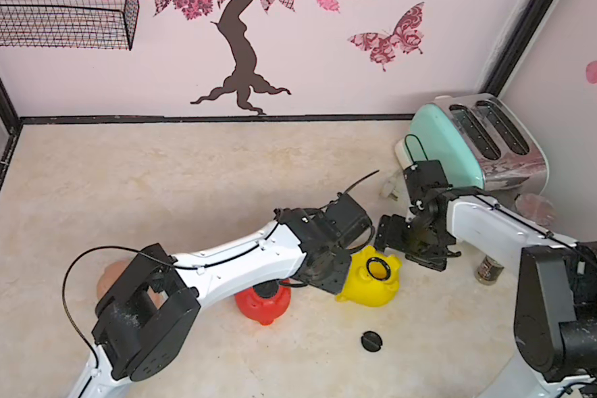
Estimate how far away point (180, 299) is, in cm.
50.1
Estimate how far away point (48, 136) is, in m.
1.22
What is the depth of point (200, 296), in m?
0.52
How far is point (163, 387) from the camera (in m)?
0.83
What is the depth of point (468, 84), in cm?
123.2
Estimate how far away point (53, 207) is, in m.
1.07
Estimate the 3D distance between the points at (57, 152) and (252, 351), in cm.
65.4
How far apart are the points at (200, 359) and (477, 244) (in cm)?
49.8
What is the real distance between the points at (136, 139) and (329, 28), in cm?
52.7
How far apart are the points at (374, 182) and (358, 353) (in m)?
0.39
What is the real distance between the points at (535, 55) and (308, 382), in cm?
85.9
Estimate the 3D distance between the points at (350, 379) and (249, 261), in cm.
41.0
